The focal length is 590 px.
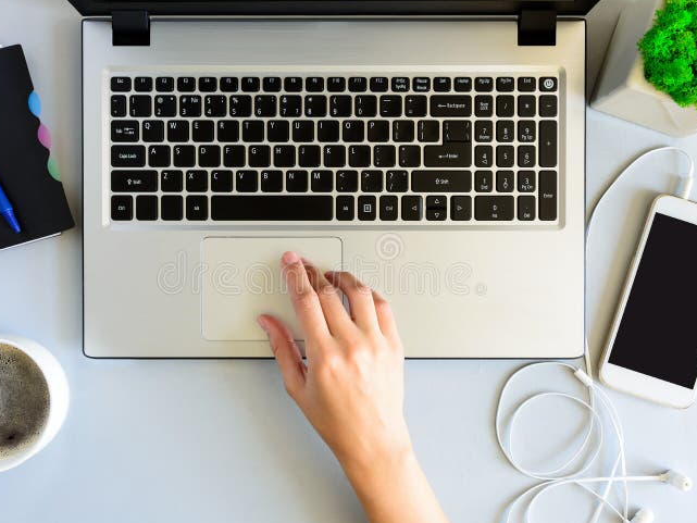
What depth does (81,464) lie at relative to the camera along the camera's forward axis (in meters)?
0.69

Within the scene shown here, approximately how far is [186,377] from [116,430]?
0.10m

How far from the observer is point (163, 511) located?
0.70 m

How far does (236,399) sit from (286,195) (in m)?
0.25

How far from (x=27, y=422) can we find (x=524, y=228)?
598 mm

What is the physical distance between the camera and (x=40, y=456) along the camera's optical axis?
2.27 feet

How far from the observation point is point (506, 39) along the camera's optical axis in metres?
0.66

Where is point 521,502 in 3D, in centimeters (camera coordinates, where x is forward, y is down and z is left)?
(72, 29, -21)

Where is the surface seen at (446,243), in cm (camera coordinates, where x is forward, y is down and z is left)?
(66, -2, -11)

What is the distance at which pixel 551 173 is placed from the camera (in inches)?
26.2

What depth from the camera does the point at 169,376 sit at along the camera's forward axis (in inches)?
27.6

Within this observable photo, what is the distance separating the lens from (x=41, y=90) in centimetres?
69

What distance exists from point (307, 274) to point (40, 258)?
1.07 ft

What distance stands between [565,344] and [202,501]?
1.51 ft

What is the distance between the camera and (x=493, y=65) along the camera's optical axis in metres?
0.66

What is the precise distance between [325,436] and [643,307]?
0.40 metres

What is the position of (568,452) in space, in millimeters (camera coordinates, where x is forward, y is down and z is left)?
(728, 231, -265)

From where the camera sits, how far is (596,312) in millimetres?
727
